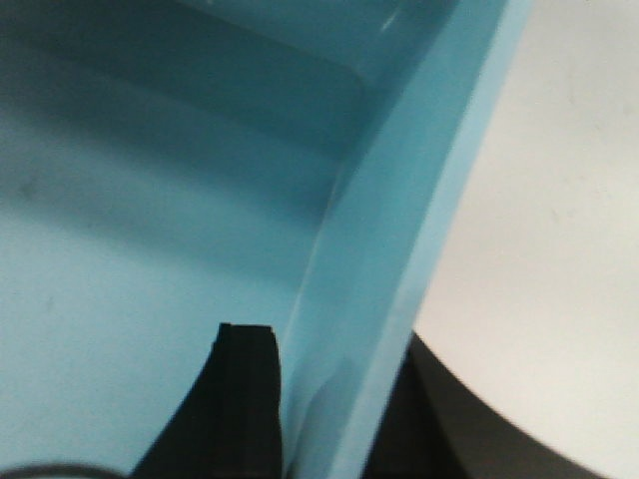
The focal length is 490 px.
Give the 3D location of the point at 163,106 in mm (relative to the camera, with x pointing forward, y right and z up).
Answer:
(190, -60, 45)

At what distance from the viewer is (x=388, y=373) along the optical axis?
0.074 metres

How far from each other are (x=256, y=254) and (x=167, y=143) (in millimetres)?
55

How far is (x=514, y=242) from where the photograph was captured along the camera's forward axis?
0.801ft

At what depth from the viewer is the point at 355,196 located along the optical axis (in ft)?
0.507

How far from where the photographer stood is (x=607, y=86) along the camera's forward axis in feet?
0.954

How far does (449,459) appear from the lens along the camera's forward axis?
6.6cm

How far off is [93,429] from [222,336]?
0.114 m

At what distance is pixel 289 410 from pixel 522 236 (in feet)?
0.532

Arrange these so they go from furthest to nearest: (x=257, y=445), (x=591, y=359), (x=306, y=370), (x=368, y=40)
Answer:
(x=591, y=359) → (x=368, y=40) → (x=306, y=370) → (x=257, y=445)

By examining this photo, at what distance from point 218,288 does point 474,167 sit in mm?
133

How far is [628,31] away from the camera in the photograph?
0.296m

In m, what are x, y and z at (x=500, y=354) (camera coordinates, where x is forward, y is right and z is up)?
(0.252, 0.092, -0.067)

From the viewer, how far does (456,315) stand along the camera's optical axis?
0.245m

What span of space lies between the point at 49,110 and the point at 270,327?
133mm

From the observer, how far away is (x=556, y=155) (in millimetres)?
264

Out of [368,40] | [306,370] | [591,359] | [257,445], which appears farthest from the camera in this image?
[591,359]

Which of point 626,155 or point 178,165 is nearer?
point 178,165

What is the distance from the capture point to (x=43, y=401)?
0.184m

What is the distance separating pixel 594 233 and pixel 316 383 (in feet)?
0.651

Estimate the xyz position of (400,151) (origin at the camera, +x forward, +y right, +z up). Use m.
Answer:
(0.117, 0.019, 0.017)

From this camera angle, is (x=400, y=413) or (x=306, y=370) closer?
(x=400, y=413)

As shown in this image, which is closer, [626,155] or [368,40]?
[368,40]
